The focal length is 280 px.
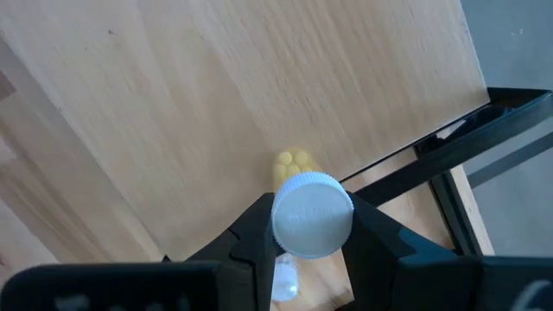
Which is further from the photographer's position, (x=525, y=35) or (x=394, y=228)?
(x=525, y=35)

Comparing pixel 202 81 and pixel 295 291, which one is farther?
pixel 295 291

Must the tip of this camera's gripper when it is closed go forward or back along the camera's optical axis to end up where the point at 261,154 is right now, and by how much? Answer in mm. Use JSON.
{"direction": "forward", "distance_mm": 38}

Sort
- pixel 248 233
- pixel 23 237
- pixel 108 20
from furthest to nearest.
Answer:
pixel 23 237
pixel 108 20
pixel 248 233

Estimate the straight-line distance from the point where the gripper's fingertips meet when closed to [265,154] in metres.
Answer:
0.05

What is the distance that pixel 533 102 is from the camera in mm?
116

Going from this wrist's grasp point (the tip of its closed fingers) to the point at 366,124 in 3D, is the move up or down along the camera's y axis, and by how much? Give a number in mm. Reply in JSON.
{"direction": "up", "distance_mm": 35}

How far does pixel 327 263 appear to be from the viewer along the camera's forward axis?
0.35 meters

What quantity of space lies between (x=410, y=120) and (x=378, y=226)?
0.09 metres

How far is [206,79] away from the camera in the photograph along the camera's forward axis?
13.5 centimetres

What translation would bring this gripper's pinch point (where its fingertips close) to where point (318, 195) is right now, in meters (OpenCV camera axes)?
(0.001, -0.006, -0.024)

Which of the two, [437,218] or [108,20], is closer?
[108,20]

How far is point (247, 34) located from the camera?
0.13m

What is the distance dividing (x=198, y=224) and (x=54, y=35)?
112 mm

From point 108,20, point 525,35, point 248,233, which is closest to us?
point 248,233

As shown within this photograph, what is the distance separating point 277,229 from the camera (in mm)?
87

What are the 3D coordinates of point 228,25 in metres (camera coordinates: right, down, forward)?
(-0.025, -0.061, 0.130)

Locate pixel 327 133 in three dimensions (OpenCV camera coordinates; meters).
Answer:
(0.024, -0.012, 0.147)

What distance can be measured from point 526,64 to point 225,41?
148.6 centimetres

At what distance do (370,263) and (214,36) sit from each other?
0.380 ft

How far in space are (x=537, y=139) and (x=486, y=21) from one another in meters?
0.59

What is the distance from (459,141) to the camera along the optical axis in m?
0.12

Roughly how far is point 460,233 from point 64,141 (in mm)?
448

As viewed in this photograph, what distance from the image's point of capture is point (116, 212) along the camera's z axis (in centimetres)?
30.2

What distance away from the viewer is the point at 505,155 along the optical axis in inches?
48.86

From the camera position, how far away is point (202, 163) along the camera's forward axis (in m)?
0.15

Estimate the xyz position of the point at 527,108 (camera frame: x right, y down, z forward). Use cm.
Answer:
(10.2, -2.0, 11.5)
